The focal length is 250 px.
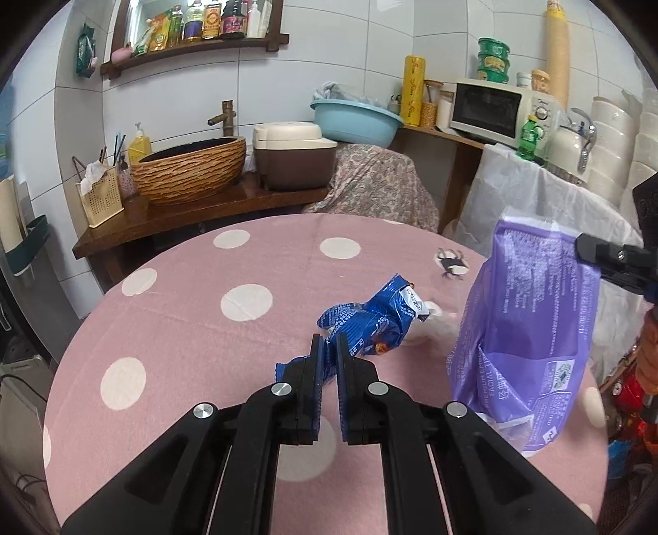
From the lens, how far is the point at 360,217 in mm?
533

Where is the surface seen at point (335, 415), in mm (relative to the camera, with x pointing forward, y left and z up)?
(204, -5, -125)

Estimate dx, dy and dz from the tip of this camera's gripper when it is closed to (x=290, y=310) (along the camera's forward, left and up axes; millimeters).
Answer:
(178, 49, -7)

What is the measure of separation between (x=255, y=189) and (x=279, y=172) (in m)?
0.103

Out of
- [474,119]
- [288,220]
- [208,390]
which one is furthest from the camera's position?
[474,119]

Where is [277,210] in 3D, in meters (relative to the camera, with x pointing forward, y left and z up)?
(0.690, 0.150, 0.185)

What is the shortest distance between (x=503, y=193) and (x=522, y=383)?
0.750 m

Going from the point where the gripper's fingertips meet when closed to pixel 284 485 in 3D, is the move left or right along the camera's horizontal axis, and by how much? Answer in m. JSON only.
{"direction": "left", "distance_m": 0.036}

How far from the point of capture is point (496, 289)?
0.118 metres

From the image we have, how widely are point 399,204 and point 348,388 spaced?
2.795ft

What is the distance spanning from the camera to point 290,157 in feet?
1.932

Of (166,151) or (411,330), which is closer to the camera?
(411,330)

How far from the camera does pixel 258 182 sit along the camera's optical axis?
72.7 cm

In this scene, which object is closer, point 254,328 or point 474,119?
point 254,328

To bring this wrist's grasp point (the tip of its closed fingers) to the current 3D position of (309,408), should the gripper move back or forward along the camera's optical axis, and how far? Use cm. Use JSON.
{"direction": "back", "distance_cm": 5.8}

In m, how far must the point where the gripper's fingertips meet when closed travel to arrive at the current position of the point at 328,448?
0.120

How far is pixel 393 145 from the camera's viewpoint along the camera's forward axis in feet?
3.967

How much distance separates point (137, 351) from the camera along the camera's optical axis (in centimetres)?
22.6

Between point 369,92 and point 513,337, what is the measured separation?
129.1 cm

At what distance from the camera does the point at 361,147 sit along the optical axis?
2.428ft

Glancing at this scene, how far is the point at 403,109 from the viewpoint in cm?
94.6

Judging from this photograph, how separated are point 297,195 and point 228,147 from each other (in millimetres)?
240

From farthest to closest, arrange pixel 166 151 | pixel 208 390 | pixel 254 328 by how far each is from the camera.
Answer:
pixel 166 151, pixel 254 328, pixel 208 390

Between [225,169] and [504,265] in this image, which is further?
[225,169]

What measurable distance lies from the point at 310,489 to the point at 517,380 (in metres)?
0.169

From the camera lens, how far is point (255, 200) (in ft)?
2.059

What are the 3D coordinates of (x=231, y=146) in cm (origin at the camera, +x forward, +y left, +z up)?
(58.7, 27.1, 35.5)
